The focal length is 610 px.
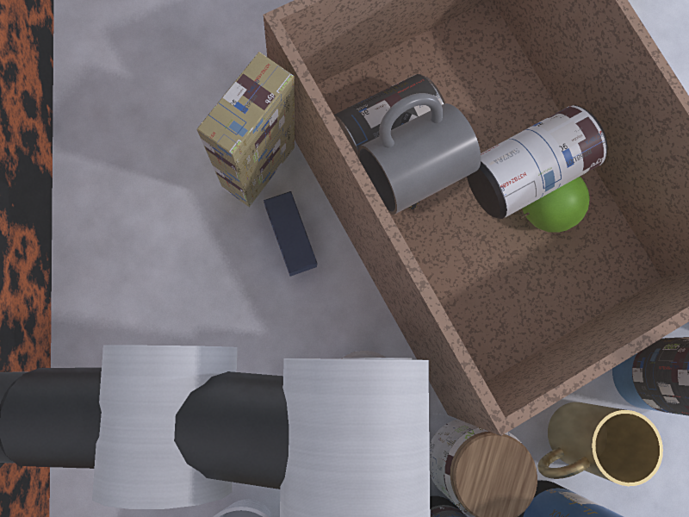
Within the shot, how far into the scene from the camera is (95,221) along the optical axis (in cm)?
64.9

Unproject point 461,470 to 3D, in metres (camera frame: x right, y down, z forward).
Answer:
(0.103, 0.187, 0.539)

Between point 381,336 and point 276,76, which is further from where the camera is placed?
point 381,336

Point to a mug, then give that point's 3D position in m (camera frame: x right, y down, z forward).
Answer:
(419, 152), at (0.065, -0.092, 0.527)

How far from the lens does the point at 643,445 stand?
58.4 centimetres

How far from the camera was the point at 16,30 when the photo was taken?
0.583 m

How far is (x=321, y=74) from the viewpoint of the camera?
67.2 cm

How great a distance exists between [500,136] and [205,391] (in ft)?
1.771

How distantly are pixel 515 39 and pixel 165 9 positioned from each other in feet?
1.337

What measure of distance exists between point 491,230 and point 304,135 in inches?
9.20

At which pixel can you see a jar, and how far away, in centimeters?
(482, 470), 54.0 centimeters

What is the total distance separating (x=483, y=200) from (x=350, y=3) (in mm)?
226

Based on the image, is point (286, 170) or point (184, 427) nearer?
point (184, 427)

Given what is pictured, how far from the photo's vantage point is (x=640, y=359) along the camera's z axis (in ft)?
2.032

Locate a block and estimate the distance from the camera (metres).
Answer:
(290, 233), 0.633 metres

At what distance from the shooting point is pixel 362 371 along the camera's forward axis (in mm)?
222

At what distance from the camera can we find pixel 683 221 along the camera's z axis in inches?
23.96

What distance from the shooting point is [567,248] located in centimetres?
68.3

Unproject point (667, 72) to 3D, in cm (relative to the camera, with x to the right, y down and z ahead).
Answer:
(28.7, -16.5, 54.0)

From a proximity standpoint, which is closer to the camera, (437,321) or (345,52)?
(437,321)

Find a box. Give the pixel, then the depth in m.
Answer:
[251, 128], 0.494 m
